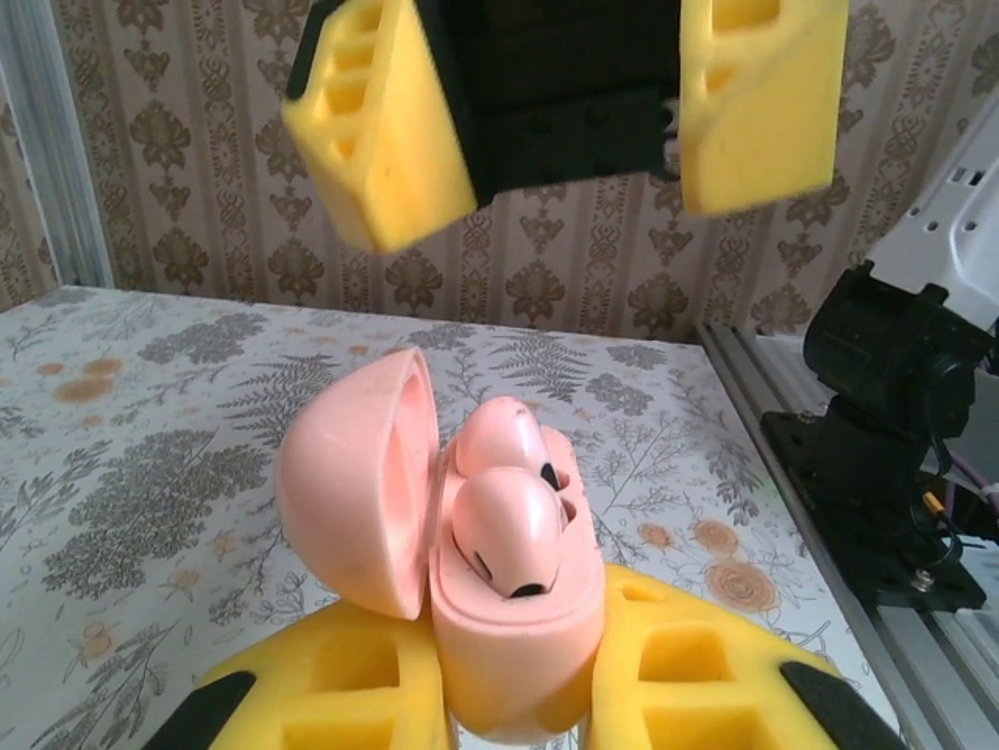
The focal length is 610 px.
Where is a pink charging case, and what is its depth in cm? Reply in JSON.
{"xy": [369, 483], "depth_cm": 6.1}
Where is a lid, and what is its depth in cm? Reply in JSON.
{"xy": [359, 452], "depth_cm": 6.3}
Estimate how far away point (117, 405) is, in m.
0.460
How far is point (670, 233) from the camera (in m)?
0.655
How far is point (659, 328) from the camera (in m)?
0.707
